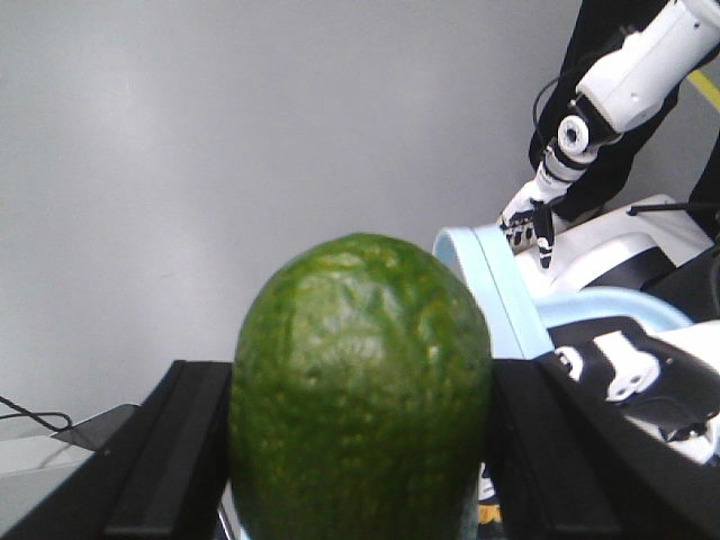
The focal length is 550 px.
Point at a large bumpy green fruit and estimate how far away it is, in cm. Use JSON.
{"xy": [361, 393], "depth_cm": 9.7}
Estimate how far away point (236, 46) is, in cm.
174.2
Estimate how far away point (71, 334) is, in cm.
121.0
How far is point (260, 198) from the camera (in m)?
1.465
